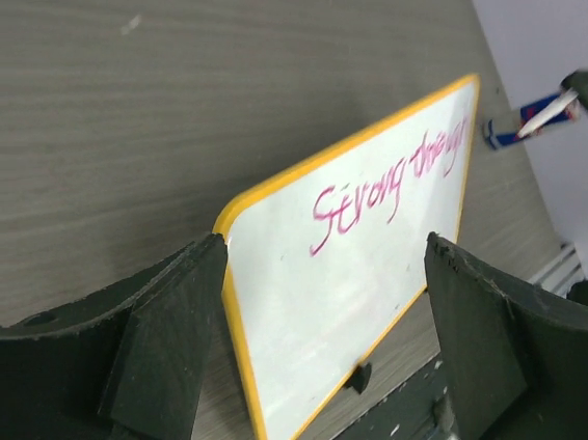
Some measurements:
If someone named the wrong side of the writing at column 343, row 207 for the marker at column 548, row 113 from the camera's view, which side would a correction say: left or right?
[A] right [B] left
[A]
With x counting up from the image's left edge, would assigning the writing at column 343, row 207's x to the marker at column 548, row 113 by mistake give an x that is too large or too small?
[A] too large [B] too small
[B]
